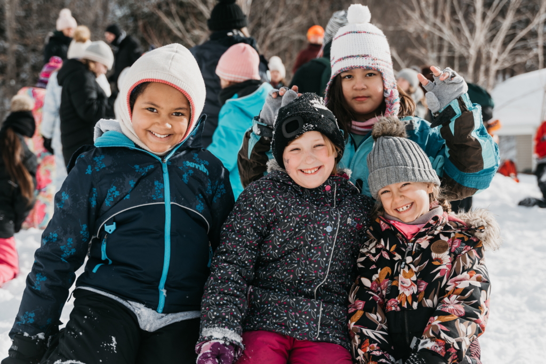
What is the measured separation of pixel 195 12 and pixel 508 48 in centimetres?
976

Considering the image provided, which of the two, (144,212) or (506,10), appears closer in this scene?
(144,212)

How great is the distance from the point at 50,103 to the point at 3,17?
13.2m

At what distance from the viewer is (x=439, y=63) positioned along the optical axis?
1595 cm

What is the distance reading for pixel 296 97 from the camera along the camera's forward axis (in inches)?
83.9

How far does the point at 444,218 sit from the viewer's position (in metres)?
1.91

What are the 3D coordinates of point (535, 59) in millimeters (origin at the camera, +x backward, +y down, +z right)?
(-18078, -5524, 11880)

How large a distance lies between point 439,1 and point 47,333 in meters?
14.5

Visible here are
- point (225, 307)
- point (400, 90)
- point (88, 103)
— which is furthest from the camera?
point (88, 103)

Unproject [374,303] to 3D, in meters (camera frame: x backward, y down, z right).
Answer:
(-1.84, 0.56, 0.46)

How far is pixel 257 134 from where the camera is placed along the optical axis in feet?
7.25

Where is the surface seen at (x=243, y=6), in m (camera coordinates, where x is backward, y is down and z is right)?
(-7.97, -3.50, -0.58)

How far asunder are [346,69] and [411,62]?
59.2 ft

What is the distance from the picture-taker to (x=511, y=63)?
1253 cm

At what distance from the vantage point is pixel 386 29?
53.3ft

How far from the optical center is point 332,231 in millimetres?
1875

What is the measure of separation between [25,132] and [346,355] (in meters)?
4.39

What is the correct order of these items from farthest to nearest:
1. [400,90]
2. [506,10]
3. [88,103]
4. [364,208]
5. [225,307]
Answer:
[506,10]
[88,103]
[400,90]
[364,208]
[225,307]

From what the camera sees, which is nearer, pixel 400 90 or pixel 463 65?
pixel 400 90

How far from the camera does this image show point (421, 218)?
1951 millimetres

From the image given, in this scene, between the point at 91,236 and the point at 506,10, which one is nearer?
the point at 91,236

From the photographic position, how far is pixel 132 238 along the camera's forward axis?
1817 millimetres

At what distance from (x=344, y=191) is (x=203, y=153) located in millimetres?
763
